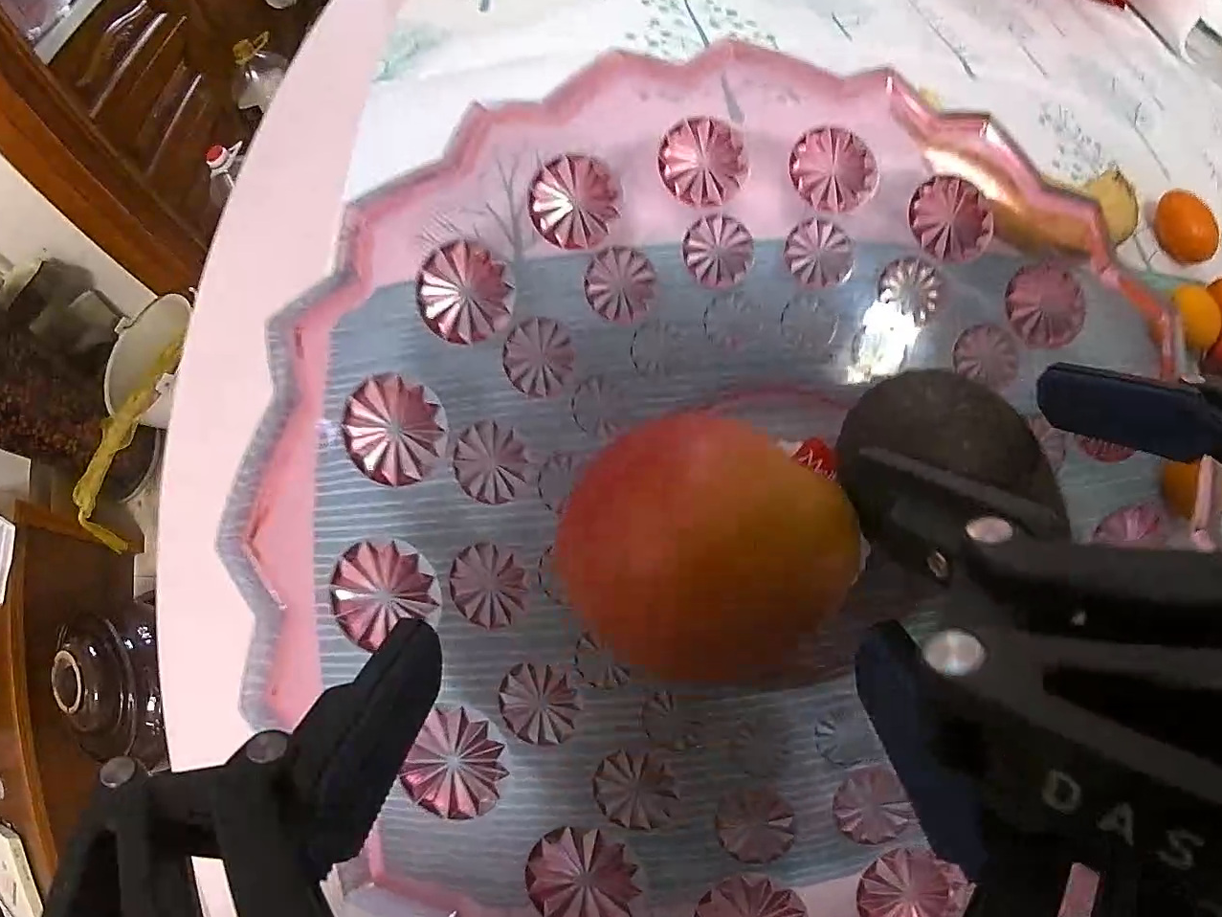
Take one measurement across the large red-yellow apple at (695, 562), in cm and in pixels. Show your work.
Real size ≈ 6.0 cm
Opposite edges: (628, 662), (776, 443)
Apparent size = sqrt((776 - 628)^2 + (662 - 443)^2) = 264 px
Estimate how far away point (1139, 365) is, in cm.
13.8
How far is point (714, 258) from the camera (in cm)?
18.0
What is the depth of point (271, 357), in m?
0.12
